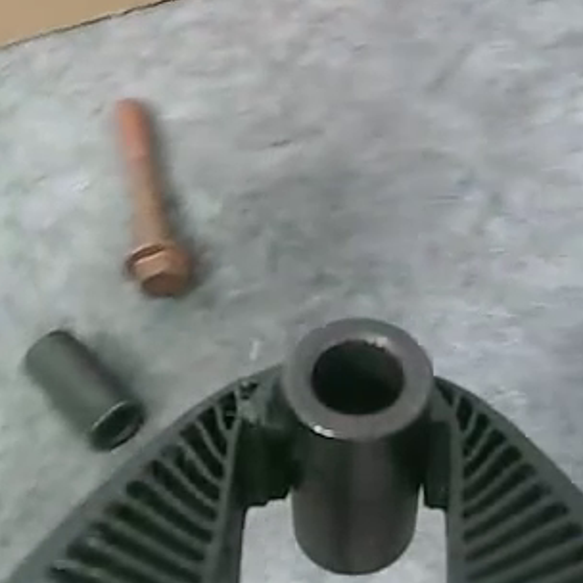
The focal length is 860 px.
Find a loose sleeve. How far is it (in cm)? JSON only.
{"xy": [87, 388], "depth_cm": 23.4}
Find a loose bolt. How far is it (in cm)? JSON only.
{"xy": [146, 202], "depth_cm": 26.5}
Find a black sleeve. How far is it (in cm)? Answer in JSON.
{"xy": [357, 388], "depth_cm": 11.3}
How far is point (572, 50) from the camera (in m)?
0.273
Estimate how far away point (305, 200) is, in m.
0.267
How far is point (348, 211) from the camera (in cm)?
26.2
